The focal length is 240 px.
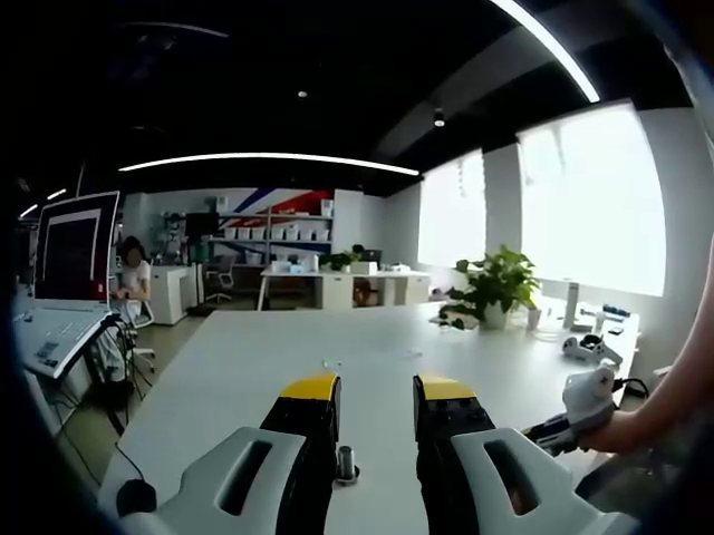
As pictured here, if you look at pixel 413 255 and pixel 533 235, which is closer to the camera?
pixel 533 235

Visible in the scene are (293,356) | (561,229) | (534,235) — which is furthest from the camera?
(534,235)

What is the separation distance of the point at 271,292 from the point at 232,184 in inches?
98.27

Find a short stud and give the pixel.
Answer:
(345, 461)

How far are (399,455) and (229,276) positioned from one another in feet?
14.733

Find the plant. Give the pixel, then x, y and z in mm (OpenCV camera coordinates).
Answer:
(498, 290), at (505, 76, 833)

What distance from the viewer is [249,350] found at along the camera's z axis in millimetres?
594

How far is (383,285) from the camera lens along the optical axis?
3.474m

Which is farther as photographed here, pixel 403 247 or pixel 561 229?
pixel 403 247

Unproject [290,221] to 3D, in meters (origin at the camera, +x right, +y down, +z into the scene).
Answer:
(-1.638, -1.020, 4.539)

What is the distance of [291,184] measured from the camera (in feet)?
15.175

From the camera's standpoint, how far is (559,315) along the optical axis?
0.967 meters

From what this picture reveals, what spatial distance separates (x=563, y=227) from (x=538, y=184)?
672 millimetres

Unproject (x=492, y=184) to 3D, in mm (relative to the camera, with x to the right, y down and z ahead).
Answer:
(1762, -1255, 2912)

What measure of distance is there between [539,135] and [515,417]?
334.4 cm

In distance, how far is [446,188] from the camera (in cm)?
382.6

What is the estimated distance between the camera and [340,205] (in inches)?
193.55

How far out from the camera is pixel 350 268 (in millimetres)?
3139

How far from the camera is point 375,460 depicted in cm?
25.8
